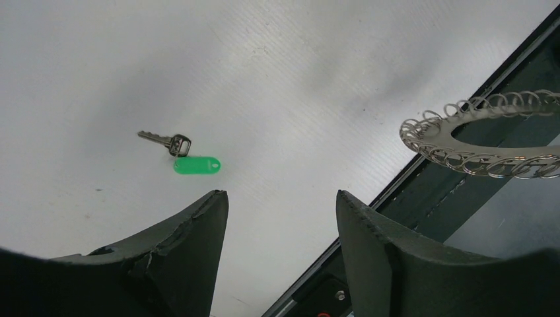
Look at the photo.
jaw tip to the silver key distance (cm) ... 19.6
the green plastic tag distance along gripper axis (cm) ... 10.7
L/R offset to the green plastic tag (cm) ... left: 9.8
